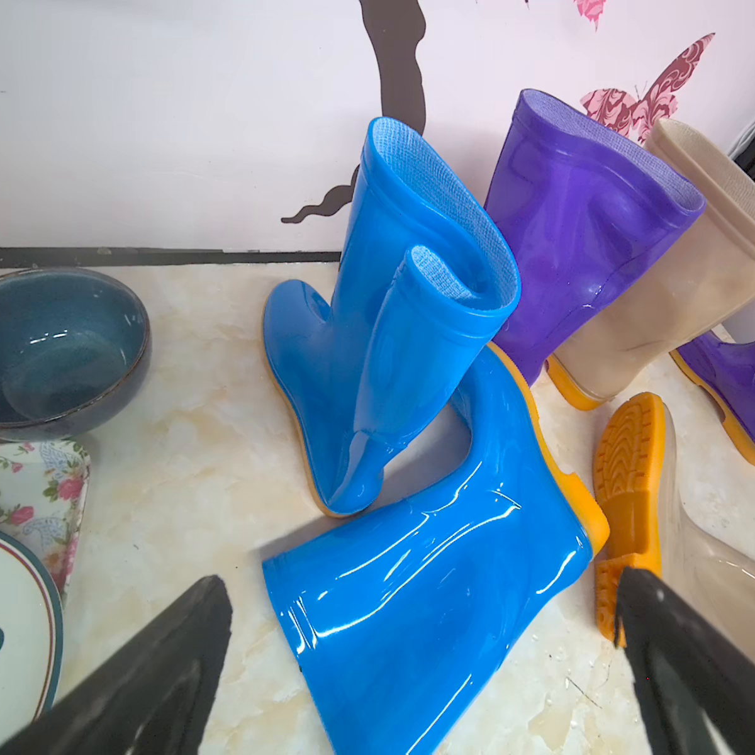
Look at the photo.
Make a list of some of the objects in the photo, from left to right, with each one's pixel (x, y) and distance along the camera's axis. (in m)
1. blue rain boot: [396, 617], 0.322 m
2. blue rain boot: [426, 279], 0.173 m

